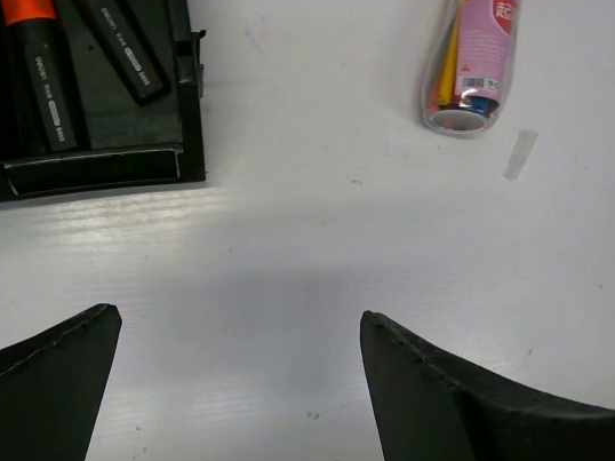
fingers to the orange cap at (22, 6) how far
(in cm) Tell me briefly.
roughly 22.7 centimetres

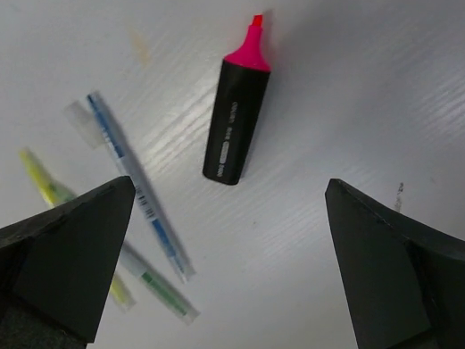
fingers to the blue pen at (128, 163) how far
(in cm) Tell me briefly.
roughly 11.2 centimetres

